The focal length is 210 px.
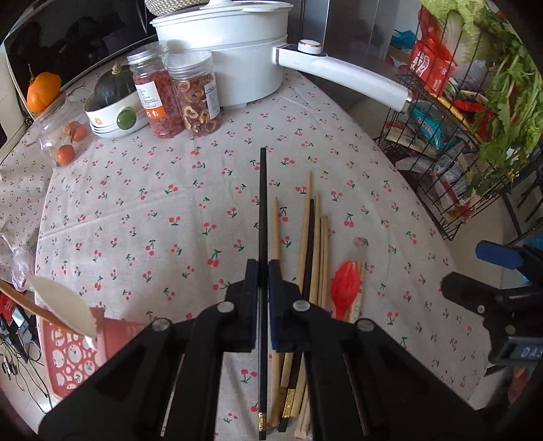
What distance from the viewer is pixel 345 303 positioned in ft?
0.563

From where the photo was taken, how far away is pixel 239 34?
19.7cm

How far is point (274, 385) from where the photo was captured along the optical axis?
0.134 meters

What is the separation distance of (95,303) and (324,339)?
0.796 feet

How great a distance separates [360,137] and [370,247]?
0.605 ft

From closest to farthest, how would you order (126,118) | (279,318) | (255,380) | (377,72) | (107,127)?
(279,318)
(255,380)
(126,118)
(107,127)
(377,72)

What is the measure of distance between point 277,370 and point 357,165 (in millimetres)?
260

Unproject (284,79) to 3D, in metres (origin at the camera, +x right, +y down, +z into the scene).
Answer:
(0.048, -0.283, 0.376)

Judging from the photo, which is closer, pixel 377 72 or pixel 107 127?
pixel 107 127

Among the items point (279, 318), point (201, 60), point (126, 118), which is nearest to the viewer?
point (279, 318)

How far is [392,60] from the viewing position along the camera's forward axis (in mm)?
1459

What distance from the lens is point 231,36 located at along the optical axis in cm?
19.6

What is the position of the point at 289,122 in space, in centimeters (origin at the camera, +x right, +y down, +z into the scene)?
(4.3, -14.1, 30.2)

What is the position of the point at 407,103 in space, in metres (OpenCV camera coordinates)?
(0.196, -0.148, 0.202)

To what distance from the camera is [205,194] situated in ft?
0.776

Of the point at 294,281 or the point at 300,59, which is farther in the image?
the point at 300,59

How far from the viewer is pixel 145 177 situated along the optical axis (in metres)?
0.248

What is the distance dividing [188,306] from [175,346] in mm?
123

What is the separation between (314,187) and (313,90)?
244mm

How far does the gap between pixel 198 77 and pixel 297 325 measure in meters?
0.265

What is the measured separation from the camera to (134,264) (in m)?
0.192

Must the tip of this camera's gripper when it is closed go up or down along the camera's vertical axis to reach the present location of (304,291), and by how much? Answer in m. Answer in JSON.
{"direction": "down", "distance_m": 0.037}

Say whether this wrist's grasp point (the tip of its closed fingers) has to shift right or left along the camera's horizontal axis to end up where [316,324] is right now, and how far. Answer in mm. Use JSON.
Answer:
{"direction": "right", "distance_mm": 21}

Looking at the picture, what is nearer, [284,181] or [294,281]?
[294,281]

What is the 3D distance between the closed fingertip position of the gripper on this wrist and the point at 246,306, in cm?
5.0

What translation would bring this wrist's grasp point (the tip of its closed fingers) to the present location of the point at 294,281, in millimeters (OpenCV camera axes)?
(30, 30, 59)

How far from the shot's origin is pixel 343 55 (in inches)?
17.93
